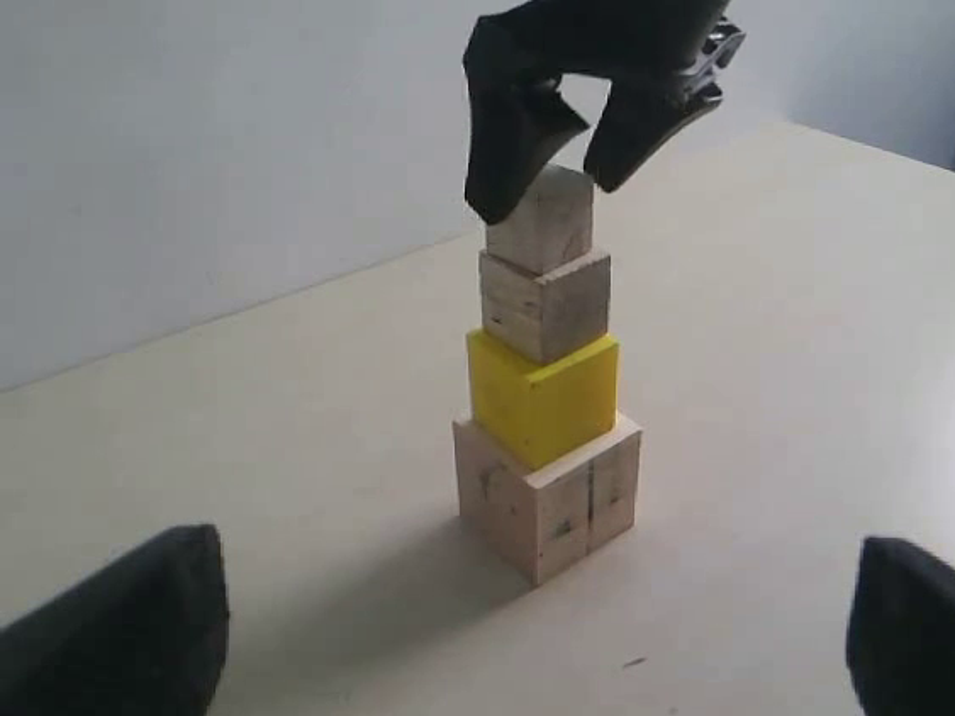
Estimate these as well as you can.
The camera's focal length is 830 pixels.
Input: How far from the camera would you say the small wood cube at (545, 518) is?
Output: 0.457 metres
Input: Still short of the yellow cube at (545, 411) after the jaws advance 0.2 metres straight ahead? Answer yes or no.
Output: yes
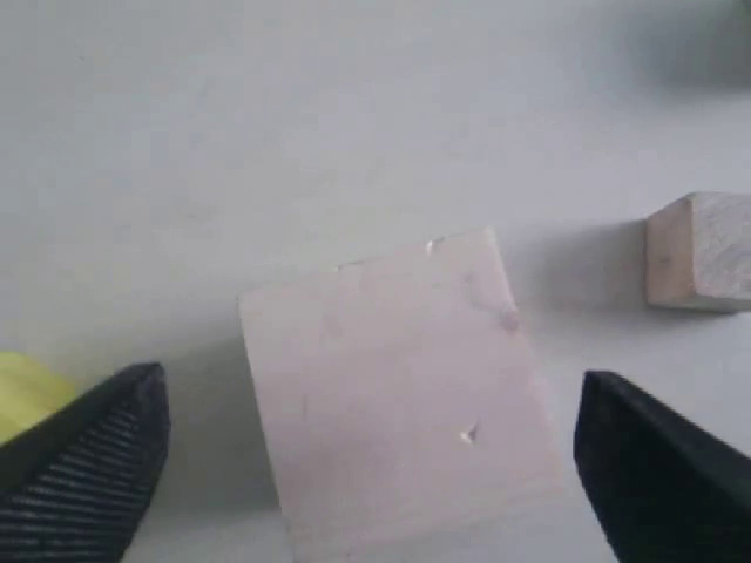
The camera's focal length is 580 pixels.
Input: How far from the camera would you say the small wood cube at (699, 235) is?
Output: 0.206 metres
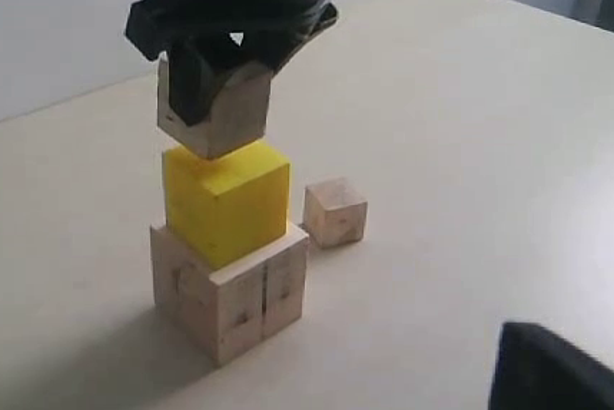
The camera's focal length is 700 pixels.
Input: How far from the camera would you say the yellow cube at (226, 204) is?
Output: 0.426 metres
